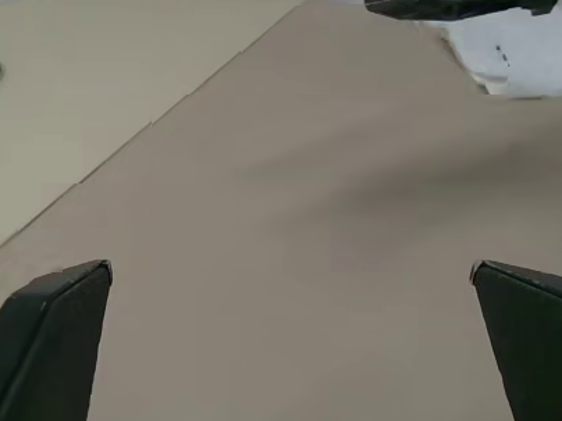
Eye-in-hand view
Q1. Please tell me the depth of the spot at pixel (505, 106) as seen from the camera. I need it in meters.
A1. 0.496

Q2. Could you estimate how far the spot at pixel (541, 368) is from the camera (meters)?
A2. 0.084

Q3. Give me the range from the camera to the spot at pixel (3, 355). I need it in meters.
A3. 0.063

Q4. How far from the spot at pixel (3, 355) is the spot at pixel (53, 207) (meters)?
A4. 0.333

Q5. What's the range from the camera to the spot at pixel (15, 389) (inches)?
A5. 2.4

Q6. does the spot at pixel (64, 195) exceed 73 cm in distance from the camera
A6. No

